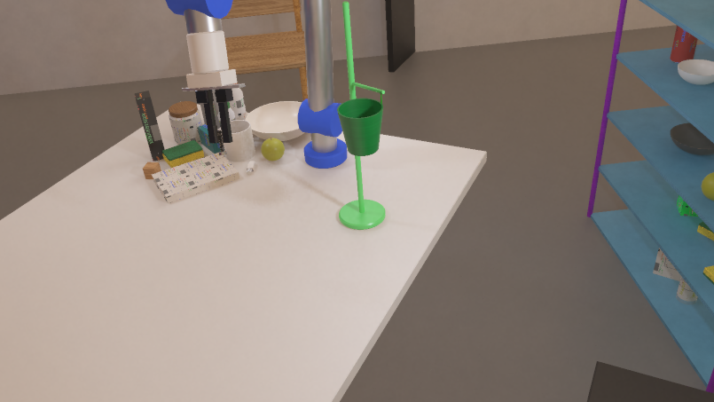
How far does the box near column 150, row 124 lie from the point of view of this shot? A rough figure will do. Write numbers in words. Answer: one hundred seventy centimetres
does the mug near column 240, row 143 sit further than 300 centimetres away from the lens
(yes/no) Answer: no
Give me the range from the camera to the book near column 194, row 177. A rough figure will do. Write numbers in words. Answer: one hundred sixty-three centimetres
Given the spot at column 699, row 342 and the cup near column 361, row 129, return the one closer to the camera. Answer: the cup near column 361, row 129
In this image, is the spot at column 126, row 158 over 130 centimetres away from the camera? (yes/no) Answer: yes
